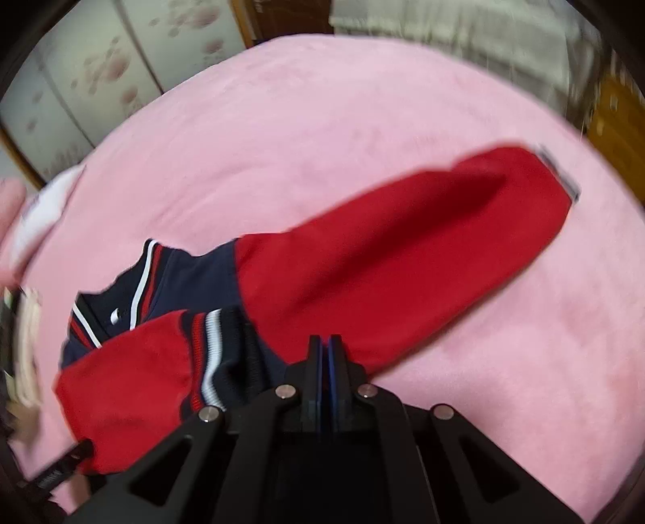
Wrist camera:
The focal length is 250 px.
Of pixel 450,90 and pixel 435,385, the shallower in depth is pixel 435,385.
The distance of the outstretched sleeve near 403,250 from pixel 435,385 is about 3.0 inches.
The outstretched sleeve near 403,250 has a depth from the camera of 5.2 inches.
From the viewpoint of this photo, pixel 272,219 is 7.2 inches away.
